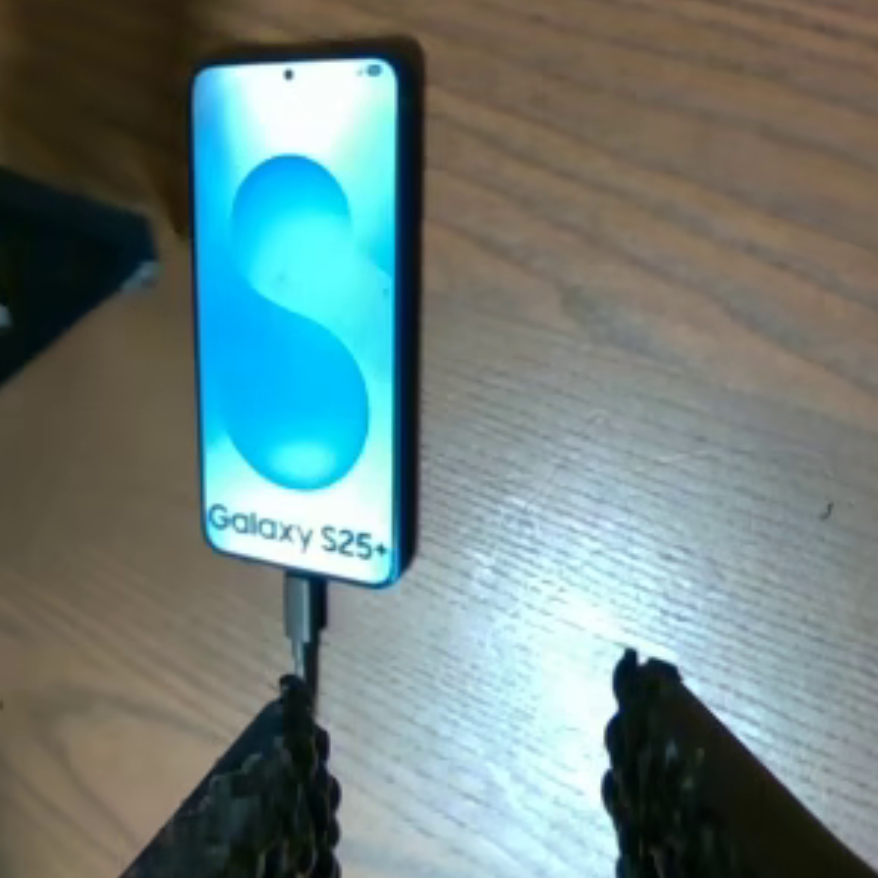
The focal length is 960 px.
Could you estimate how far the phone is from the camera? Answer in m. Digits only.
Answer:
0.273
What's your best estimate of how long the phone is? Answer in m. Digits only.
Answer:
0.158
